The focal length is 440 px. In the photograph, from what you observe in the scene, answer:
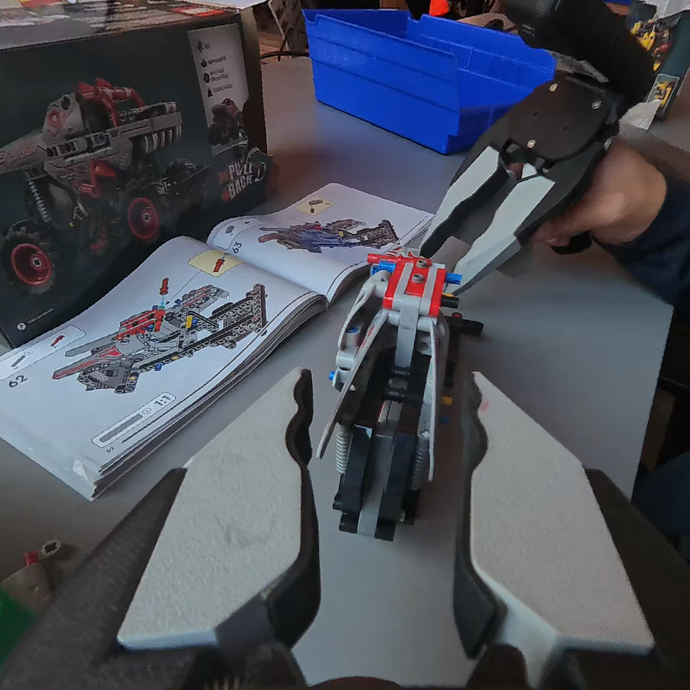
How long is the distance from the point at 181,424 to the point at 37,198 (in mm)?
156

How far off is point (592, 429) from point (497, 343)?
91mm

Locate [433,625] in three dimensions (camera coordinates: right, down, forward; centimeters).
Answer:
(3.9, 12.2, 16.9)

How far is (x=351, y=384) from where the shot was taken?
0.19 meters

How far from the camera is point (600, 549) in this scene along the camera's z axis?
66 millimetres

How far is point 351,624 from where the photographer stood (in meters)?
0.17

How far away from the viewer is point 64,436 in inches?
9.63

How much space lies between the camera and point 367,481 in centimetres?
18.5

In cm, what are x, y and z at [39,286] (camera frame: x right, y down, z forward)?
(-18.5, -2.9, 30.7)

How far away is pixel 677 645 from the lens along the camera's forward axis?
0.05m

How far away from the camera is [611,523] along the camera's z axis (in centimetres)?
7.0

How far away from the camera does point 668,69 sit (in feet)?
2.47

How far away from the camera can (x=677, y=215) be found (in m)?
0.32

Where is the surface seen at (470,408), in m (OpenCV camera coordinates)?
(0.034, 0.018, 0.114)
